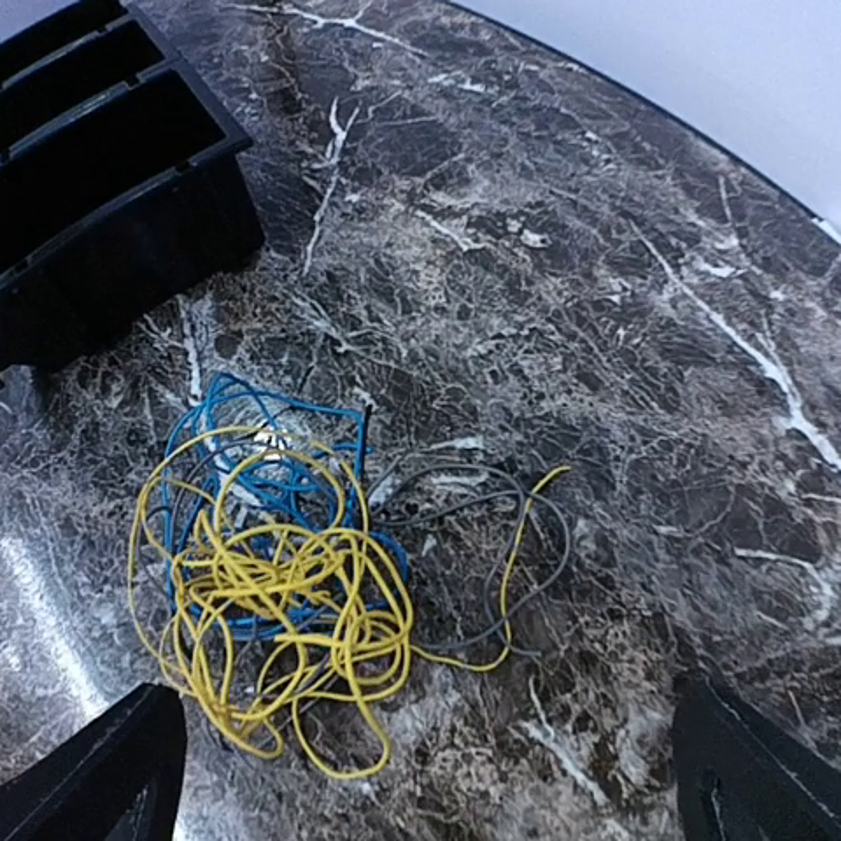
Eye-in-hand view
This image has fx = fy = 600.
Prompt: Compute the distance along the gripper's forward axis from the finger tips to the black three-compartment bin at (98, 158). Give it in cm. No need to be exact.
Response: 28

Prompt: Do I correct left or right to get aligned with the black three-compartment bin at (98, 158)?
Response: left

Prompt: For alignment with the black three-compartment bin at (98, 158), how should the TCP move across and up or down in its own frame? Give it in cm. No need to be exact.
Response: left 20 and up 10

